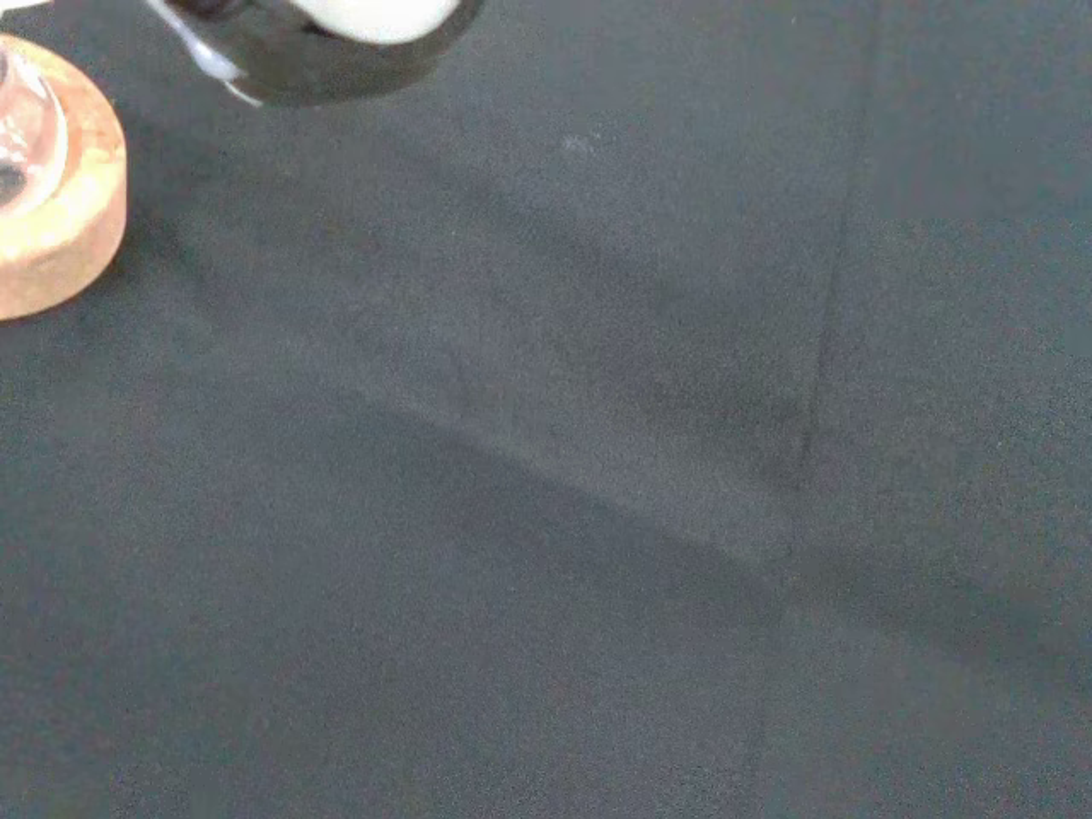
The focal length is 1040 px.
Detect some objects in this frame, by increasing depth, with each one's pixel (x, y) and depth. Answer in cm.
- clear glass cup: [33, 135], 28.2 cm
- round wooden coaster: [50, 253], 28.3 cm

